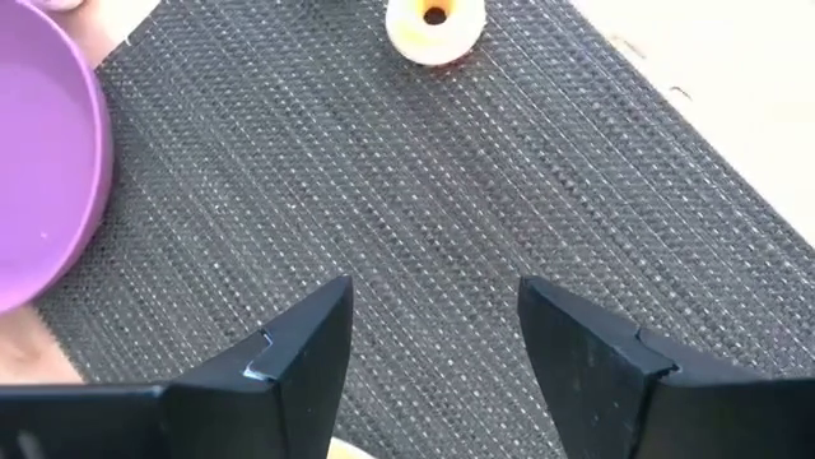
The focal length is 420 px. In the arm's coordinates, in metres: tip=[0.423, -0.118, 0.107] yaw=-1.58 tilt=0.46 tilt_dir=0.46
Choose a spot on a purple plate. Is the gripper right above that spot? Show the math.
Purple plate: at (55, 123)
Where the gripper would land: (473, 275)
Gap right in the picture ≈ -0.252 m
Gap up in the picture ≈ 0.091 m
Picture right, in the arm's axes = (cos(yaw), sin(yaw)) = (cos(-1.58), sin(-1.58)) = (-0.009, -1.000)
Picture up, in the arm's axes = (-sin(yaw), cos(yaw)) = (1.000, -0.009)
Move = gap right × picture right + gap up × picture up = -0.252 × (-0.009, -1.000) + 0.091 × (1.000, -0.009) = (0.093, 0.251) m
Goal = tip + move = (0.423, -0.118) + (0.093, 0.251) = (0.516, 0.133) m
Distance to move = √(0.093² + 0.251²) = 0.268 m
Lined up (within 0.02 m)? 0.268 ≥ 0.02, so no
